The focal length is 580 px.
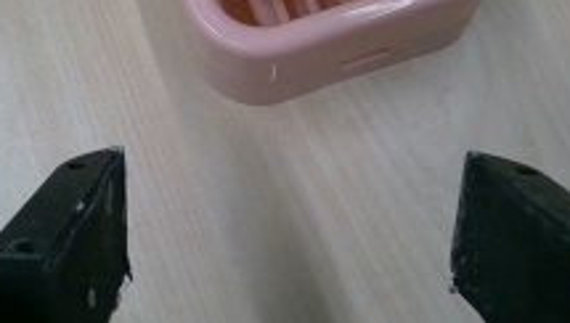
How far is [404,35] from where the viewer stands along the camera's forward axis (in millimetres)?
155

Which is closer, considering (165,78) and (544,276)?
(544,276)

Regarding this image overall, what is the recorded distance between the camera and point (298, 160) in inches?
6.53

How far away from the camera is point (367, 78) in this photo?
172 mm

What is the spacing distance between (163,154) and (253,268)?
0.041m

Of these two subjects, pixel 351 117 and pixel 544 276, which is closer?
pixel 544 276

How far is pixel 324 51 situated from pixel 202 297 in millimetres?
74

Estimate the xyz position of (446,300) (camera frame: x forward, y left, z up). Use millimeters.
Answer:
(161, -43, -37)

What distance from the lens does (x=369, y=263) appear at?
16.2cm

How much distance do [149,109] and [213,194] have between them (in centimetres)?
3.2

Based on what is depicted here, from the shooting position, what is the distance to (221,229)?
0.161 metres

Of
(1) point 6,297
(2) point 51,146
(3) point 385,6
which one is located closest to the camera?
(1) point 6,297

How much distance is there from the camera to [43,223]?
2.84 inches

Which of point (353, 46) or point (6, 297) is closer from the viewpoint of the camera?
point (6, 297)

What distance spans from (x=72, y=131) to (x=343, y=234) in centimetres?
8.3

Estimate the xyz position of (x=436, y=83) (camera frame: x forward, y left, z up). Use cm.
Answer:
(17.3, -4.4, 2.3)

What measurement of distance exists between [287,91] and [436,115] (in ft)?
0.144

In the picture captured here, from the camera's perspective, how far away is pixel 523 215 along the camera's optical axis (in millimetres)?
83

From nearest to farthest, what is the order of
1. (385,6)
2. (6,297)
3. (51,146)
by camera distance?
1. (6,297)
2. (385,6)
3. (51,146)

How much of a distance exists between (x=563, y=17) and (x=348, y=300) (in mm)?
106

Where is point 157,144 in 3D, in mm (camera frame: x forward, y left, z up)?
(165, 37, 5)

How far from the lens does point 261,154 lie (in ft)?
0.544

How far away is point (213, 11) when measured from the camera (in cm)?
14.0
